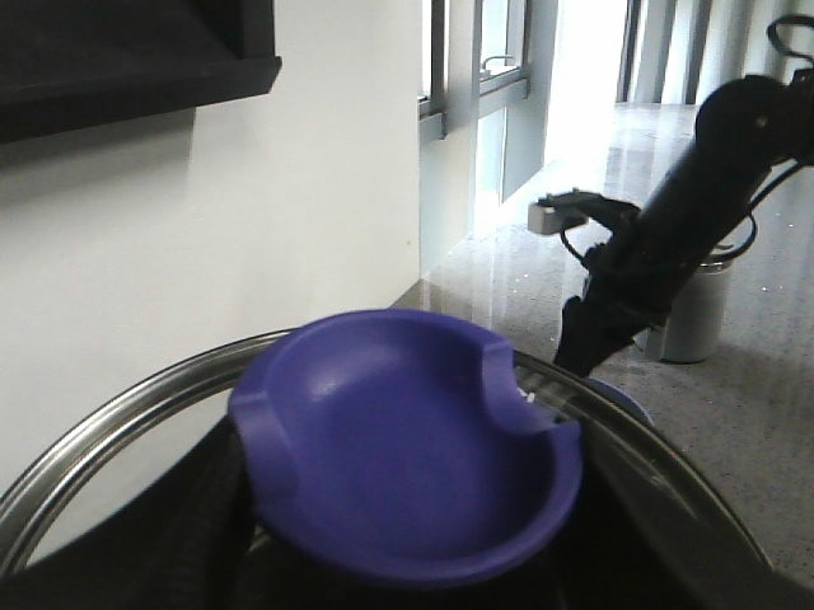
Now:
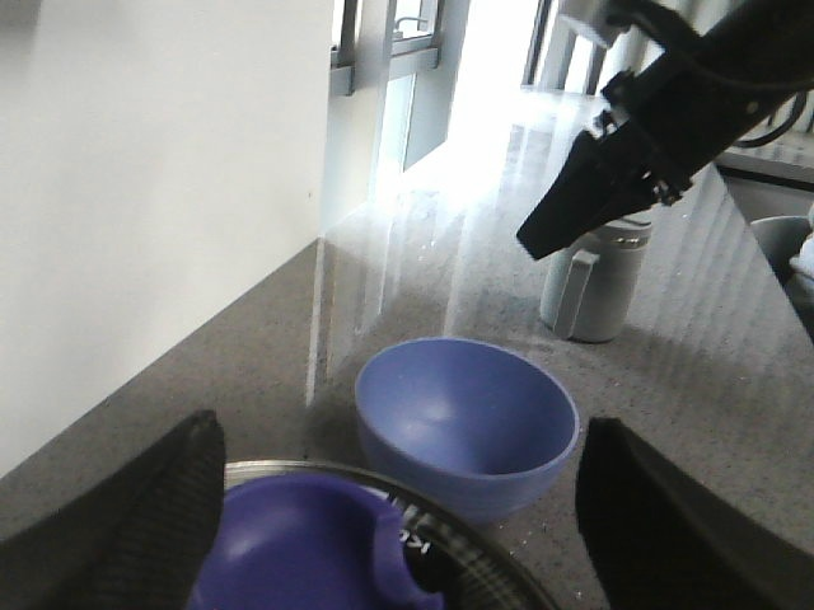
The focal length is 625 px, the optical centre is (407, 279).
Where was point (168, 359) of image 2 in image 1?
hidden
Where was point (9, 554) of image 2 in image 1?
on the gripper
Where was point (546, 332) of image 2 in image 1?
[639, 355]
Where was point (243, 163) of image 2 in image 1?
[350, 225]
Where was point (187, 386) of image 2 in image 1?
hidden
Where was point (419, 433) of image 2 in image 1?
hidden
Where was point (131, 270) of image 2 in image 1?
[267, 325]
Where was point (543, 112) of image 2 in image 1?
[641, 130]
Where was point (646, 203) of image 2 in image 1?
moved
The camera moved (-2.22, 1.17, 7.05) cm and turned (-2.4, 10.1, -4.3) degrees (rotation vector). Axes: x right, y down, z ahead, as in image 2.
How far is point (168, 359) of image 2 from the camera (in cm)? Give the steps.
Same point in image 1: hidden, so can't triangulate
Depth ≈ 51.6 cm
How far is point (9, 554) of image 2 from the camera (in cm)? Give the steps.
Same point in image 1: it moves with the camera, so can't triangulate
Depth ≈ 6.9 cm
